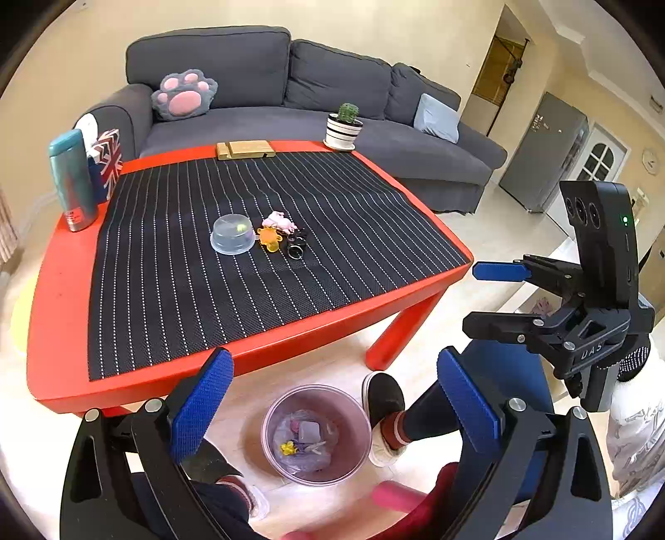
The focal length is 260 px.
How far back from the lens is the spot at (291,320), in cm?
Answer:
The spot at (291,320) sits about 25.6 centimetres away.
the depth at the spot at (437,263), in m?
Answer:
0.386 metres from the camera.
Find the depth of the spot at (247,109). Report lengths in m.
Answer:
It's 0.914 metres away.
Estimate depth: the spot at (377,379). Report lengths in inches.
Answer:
The spot at (377,379) sits about 27.4 inches away.
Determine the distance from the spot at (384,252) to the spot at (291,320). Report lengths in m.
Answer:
Looks like 0.184 metres.
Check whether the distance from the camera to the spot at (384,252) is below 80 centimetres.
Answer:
Yes
